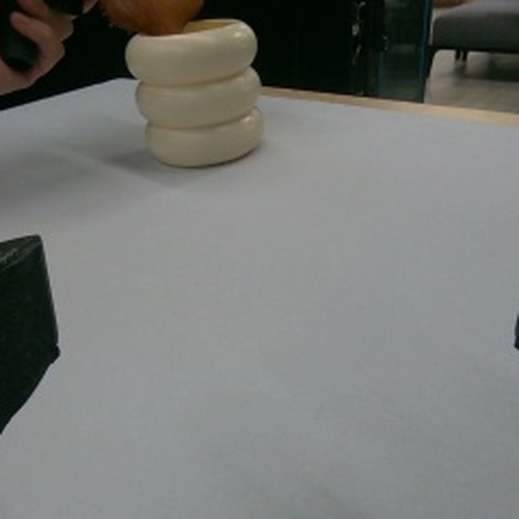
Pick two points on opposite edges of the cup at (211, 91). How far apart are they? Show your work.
Actual size ~ 9.8 cm
Edge pixels: (136, 99), (261, 87)
Size in pixels = sqrt((261 - 136)**2 + (99 - 87)**2) = 126 px
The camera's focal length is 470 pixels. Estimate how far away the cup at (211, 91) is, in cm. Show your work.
Distance from the camera = focal length * actual size / size in pixels = 470 * 9.8 / 126 = 36.6 cm
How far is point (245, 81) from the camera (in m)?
0.360
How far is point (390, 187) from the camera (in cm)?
31.5
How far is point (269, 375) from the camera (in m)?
0.186
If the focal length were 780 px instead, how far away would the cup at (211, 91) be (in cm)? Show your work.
Distance from the camera = focal length * actual size / size in pixels = 780 * 9.8 / 126 = 60.7 cm
